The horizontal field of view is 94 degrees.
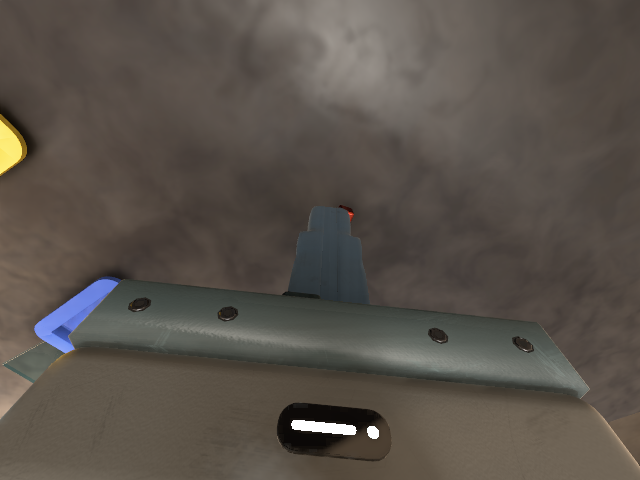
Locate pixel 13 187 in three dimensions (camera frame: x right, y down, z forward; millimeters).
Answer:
(-221, -38, 215)

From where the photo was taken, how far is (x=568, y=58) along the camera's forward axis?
0.20 metres

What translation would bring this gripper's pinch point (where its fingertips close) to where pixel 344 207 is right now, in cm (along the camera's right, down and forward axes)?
(1.5, -1.6, 7.1)

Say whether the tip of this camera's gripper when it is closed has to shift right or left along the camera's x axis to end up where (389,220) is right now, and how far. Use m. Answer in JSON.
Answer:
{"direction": "right", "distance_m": 0.054}

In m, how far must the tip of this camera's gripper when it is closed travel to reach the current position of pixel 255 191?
0.09

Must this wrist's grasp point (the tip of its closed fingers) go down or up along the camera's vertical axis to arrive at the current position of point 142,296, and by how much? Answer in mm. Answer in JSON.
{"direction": "down", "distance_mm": 23}

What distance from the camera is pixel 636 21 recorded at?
19.3cm

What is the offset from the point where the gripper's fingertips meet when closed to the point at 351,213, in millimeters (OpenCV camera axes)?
(20, -11, 67)

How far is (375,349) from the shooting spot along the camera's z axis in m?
0.07

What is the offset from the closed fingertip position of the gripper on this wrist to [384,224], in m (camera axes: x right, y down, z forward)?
(0.050, -0.004, 0.087)

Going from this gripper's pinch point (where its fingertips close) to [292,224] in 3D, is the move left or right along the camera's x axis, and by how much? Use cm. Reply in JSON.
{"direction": "left", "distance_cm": 2.7}

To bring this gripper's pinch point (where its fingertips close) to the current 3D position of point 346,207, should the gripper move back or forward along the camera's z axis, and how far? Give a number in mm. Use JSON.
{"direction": "forward", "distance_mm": 73}

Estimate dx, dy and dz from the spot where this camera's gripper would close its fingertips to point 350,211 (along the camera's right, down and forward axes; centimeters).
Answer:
(1.9, -1.3, 6.8)

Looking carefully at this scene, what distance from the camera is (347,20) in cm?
18.2

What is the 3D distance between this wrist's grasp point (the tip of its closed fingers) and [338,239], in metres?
0.04

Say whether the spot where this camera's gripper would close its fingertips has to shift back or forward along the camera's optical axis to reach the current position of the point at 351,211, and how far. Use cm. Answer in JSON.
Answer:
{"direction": "forward", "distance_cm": 6.9}

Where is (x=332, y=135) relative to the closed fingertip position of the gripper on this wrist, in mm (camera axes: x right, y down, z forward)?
(4, -66, 50)
